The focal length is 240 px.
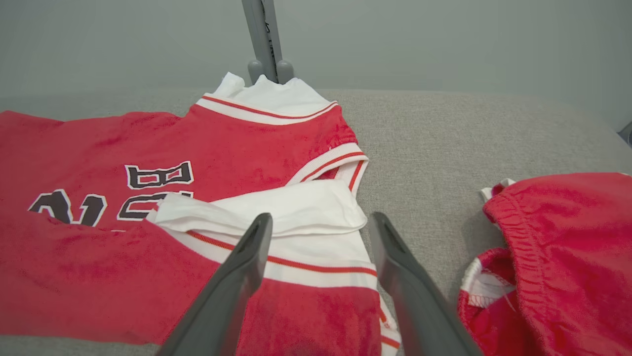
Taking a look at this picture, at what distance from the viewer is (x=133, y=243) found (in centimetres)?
16.6

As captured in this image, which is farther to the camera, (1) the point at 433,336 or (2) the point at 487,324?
(2) the point at 487,324

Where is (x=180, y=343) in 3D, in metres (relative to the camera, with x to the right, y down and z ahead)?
(-0.029, 0.036, 0.052)

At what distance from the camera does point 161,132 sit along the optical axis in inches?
9.63

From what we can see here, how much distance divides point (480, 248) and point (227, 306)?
181 mm

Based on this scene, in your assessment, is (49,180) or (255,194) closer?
(255,194)

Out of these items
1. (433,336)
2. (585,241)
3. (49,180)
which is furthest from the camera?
(49,180)

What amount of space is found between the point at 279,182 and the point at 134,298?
123 mm

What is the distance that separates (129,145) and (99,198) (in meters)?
0.061

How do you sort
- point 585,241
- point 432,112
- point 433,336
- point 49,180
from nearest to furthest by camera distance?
point 433,336 < point 585,241 < point 49,180 < point 432,112

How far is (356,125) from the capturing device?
265mm

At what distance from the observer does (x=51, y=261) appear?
0.163 m

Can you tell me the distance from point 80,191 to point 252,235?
0.219 meters

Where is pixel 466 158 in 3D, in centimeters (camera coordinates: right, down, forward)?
(14.6, -1.8, 23.0)

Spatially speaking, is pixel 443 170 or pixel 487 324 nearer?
pixel 487 324

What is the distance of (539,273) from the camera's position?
0.127 metres

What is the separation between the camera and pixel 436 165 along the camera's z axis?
0.225 meters

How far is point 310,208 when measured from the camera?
17.2 cm

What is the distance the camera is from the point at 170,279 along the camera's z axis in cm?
15.2

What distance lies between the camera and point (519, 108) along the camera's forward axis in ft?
0.973

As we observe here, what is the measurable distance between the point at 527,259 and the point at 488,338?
0.162 feet

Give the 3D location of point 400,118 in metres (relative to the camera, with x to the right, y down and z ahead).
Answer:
(0.098, -0.068, 0.277)

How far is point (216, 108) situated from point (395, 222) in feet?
0.697
